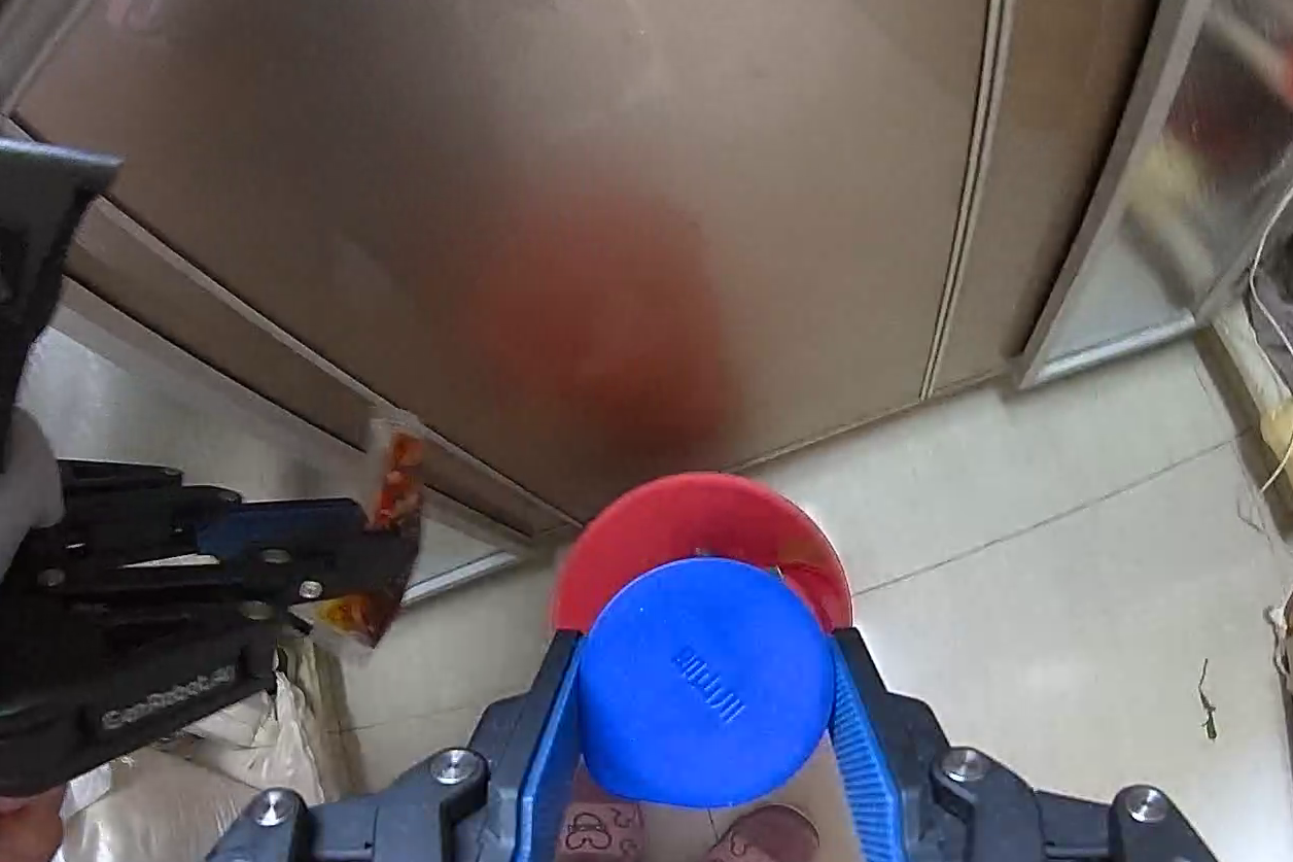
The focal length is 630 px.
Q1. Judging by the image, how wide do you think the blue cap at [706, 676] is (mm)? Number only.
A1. 40

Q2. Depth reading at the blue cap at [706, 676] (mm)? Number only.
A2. 95

